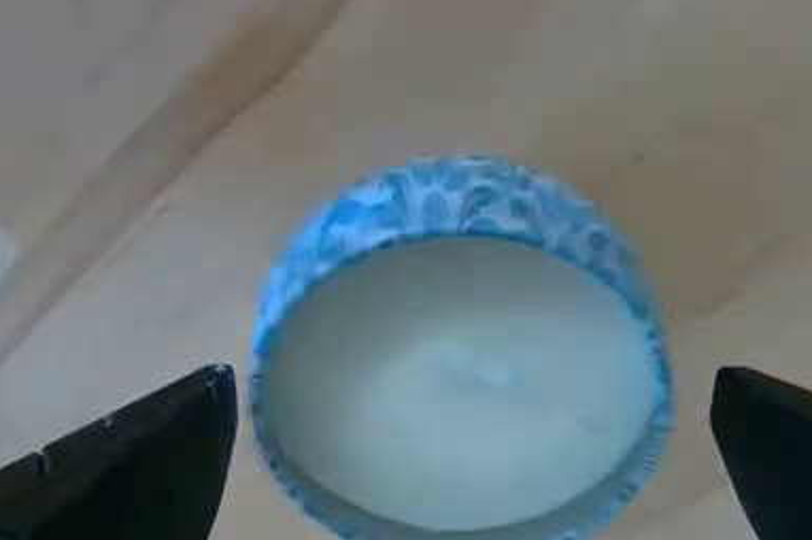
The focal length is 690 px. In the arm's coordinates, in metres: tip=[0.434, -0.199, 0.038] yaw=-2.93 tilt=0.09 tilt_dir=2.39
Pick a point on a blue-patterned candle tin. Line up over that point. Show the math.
Blue-patterned candle tin: pixel (460, 194)
Where the gripper would land: (474, 402)
Error right in the image ≈ -0.004 m
Error up in the image ≈ 0.036 m
Image right, in the arm's axes = (cos(yaw), sin(yaw)) = (cos(-2.93), sin(-2.93)) = (-0.978, -0.210)
Image up, in the arm's axes = (-sin(yaw), cos(yaw)) = (0.210, -0.978)
Move = error right * image right + error up * image up = -0.004 * (-0.978, -0.210) + 0.036 * (0.210, -0.978) = (0.011, -0.034) m
Goal = tip + move = (0.434, -0.199) + (0.011, -0.034) = (0.445, -0.233) m
Length of the move = sqrt(0.011^2 + (-0.034)^2) = 0.036 m
Lined up before moving (within 0.02 m)? 0.036 >= 0.02, so no
